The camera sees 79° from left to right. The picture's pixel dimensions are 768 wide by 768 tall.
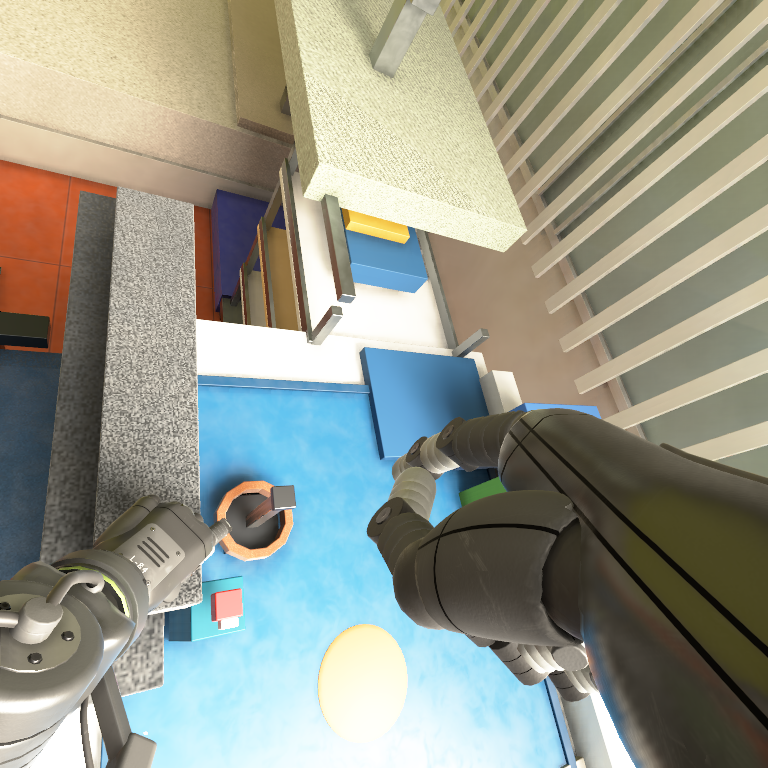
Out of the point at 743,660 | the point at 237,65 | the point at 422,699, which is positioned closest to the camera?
the point at 743,660

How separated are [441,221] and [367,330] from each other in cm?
31.4

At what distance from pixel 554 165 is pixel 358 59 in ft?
2.702

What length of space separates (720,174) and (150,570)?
58.59 inches

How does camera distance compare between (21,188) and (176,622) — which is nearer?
(176,622)

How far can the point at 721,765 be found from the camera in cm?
4.3

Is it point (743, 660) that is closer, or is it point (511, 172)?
point (743, 660)

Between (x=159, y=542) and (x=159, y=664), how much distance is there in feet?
0.598

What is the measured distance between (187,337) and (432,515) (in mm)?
657

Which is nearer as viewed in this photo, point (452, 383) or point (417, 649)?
point (417, 649)

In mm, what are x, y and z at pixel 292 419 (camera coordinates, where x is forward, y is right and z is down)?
(898, -178, 69)

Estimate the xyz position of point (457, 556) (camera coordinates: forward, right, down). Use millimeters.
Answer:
(82, 13, 31)

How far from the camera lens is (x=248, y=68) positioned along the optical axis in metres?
1.840

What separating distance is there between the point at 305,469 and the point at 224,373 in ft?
0.786

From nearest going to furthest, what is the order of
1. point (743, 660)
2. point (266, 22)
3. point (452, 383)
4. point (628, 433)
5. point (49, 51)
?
point (743, 660) → point (628, 433) → point (452, 383) → point (49, 51) → point (266, 22)

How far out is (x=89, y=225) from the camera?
56.1cm

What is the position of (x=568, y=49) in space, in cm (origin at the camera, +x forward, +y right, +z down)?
(160.1, 64.1, -116.3)

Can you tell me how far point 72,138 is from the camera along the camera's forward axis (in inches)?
63.54

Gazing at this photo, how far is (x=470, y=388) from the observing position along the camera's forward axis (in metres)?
1.154

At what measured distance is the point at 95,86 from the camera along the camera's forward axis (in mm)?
1489

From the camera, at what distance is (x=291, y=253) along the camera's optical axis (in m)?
1.126

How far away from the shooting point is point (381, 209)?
1.031 meters

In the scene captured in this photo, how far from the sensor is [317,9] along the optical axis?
1150 millimetres
